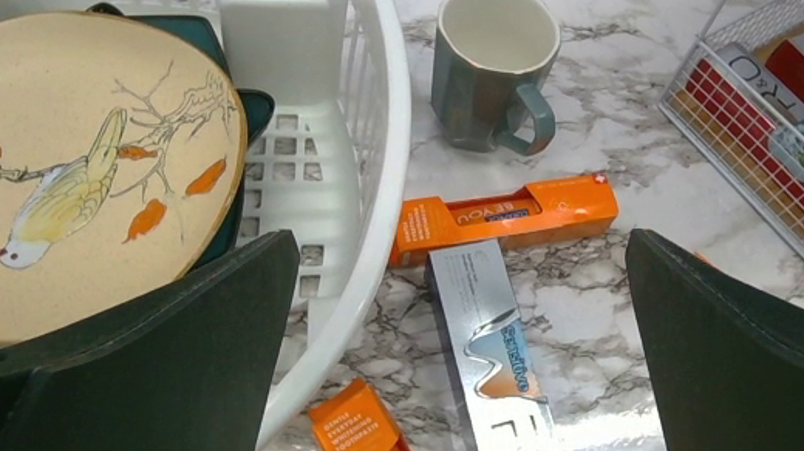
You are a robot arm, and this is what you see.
fingertips to the silver box at (501, 393) (m): 0.23
axial distance tip to the bird-painted plate at (91, 161) (m): 0.15
end effector lateral offset to the bird-painted plate at (91, 161) (m; use signs: + is right): -0.22
the orange box at (509, 215) approach depth from the gripper tips (m): 0.16
the orange box at (509, 215) left/right of gripper: right
